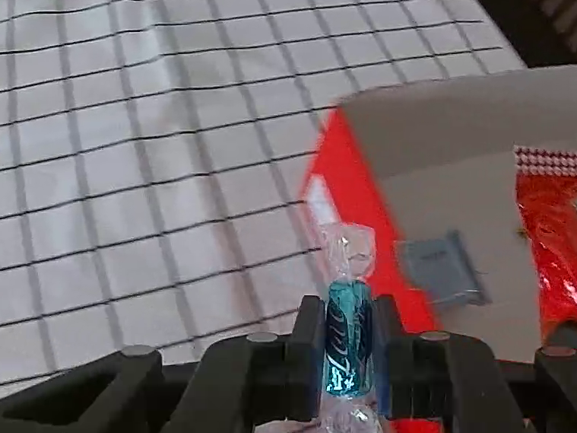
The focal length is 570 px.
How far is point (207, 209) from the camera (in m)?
0.39
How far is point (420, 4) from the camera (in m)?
0.57
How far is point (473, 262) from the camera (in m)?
0.43
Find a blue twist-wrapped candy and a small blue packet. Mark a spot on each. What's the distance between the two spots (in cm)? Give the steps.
Blue twist-wrapped candy: at (348, 337), depth ≈ 13.3 cm
Small blue packet: at (441, 265), depth ≈ 39.2 cm
Gap in the image plane ≈ 7.0 cm
Depth gap = 39.2 - 13.3 = 25.9 cm
Total distance = √(gap in the image plane² + depth gap²) = √(7.0² + 25.9²) = 26.8 cm
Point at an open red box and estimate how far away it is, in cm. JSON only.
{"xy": [353, 191], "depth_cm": 33.1}
